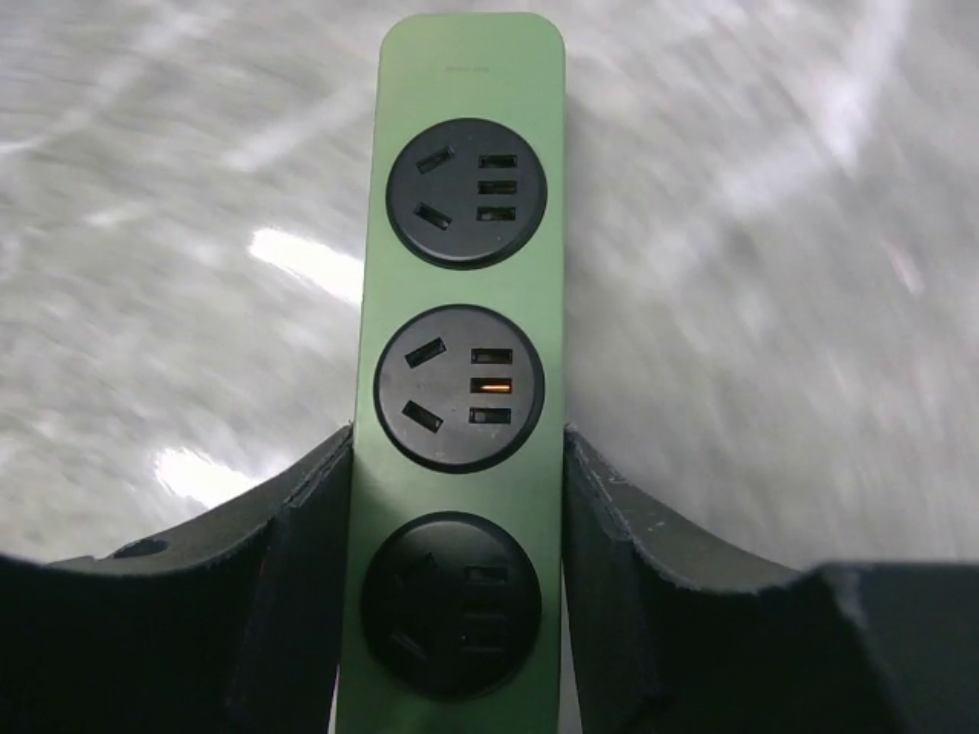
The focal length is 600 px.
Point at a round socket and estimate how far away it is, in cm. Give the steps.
Location: (467, 187)
Endpoints: (387, 193), (545, 193)
Apparent size = 545 − 387 = 158 px
Real size ≈ 3.5 cm
Distance = focal length × real size / apparent size = 600 × 3.5 / 158 = 13.3 cm
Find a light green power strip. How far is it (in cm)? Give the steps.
Location: (491, 68)
Endpoints: (360, 372), (560, 376)
Apparent size = √((560 − 360)² + (376 − 372)²) = 200 px
Real size ≈ 4.3 cm
Distance = focal length × real size / apparent size = 600 × 4.3 / 200 = 12.9 cm
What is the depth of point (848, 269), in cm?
17.1
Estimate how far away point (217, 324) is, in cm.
17.3
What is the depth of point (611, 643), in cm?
7.7
